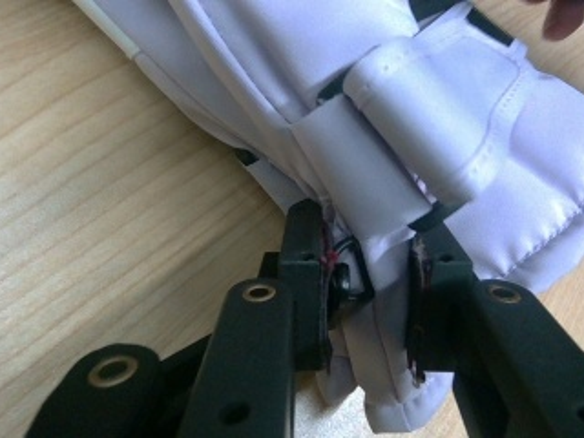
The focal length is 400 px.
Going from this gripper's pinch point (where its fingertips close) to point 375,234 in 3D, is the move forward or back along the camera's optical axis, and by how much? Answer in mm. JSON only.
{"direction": "back", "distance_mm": 32}

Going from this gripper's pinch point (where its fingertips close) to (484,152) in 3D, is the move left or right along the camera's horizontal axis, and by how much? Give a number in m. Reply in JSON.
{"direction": "right", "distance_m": 0.017}

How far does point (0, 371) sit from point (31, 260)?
0.026m

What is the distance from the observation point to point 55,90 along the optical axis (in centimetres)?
12.2

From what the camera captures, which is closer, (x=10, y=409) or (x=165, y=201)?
(x=10, y=409)

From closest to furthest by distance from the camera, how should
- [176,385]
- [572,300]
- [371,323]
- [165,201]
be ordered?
1. [176,385]
2. [371,323]
3. [165,201]
4. [572,300]

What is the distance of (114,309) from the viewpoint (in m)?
0.106

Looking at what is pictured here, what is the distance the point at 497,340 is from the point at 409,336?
0.087 ft

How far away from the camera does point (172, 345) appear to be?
107 mm

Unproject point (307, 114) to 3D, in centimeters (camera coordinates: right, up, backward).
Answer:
(0.3, 2.2, -8.2)

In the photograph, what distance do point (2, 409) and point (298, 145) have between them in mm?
88

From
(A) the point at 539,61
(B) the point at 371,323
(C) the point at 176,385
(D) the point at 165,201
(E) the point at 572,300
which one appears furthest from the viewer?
(A) the point at 539,61

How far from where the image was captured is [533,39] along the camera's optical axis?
0.224m

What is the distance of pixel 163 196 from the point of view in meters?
0.121

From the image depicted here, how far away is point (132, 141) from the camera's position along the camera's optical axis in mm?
124

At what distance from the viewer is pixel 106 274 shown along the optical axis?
0.109 meters

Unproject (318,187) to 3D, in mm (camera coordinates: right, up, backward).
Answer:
(6, 7, -88)

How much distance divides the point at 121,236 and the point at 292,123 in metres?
0.062

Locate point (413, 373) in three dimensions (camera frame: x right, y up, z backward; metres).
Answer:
(0.027, -0.034, -0.085)

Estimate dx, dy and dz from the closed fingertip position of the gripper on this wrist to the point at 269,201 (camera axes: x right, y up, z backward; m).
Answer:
(-0.025, 0.013, -0.019)

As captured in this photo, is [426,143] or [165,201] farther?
[165,201]

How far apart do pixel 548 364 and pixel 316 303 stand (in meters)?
0.039

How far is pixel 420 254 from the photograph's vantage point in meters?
0.079

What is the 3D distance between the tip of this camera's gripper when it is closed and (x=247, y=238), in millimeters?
34

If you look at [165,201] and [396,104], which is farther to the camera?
[165,201]

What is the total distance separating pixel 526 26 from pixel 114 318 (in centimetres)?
26.3

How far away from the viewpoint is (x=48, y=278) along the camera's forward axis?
4.10 inches
